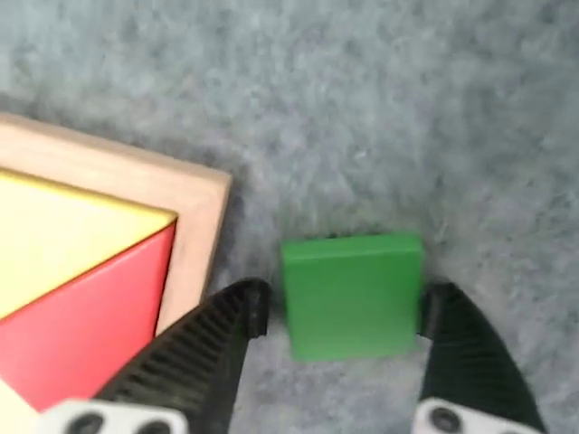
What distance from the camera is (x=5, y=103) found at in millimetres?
94

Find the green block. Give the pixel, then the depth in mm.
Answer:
(352, 289), 107 mm

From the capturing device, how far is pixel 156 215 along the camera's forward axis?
96mm

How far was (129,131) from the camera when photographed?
0.316ft

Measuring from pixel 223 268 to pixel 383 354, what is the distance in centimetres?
5.2

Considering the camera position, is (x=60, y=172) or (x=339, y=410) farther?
(x=339, y=410)

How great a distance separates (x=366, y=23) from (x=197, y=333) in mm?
78

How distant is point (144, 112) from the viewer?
95mm

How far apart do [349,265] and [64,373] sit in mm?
84

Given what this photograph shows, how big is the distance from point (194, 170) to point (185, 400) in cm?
4.9

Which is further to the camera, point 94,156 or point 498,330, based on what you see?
point 498,330

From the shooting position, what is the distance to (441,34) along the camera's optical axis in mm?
88

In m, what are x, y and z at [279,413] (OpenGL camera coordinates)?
(-0.006, -0.062, -0.129)

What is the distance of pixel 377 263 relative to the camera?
0.341 feet

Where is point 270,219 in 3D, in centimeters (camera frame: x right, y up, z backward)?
(-0.7, 0.0, -10.4)

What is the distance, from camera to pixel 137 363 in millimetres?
85

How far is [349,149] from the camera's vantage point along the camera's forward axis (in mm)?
98
